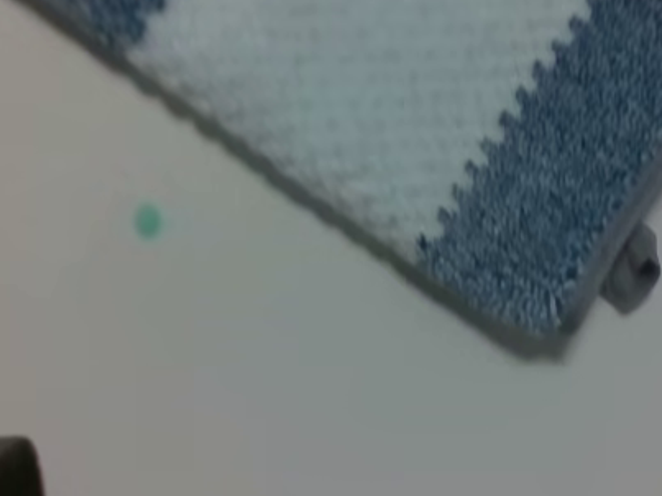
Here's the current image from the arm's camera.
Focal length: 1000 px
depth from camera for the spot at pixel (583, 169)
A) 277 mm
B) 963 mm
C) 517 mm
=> A) 277 mm
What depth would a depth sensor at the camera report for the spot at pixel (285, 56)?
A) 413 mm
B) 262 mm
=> B) 262 mm
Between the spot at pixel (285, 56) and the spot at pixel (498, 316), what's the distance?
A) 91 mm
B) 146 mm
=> A) 91 mm
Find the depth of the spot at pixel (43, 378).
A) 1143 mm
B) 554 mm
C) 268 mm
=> C) 268 mm
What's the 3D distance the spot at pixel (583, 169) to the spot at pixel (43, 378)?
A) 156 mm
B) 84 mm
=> A) 156 mm
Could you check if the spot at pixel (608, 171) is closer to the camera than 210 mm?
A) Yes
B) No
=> B) No
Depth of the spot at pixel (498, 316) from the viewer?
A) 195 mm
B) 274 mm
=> B) 274 mm
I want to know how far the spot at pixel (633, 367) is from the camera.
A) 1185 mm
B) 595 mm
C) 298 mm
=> C) 298 mm
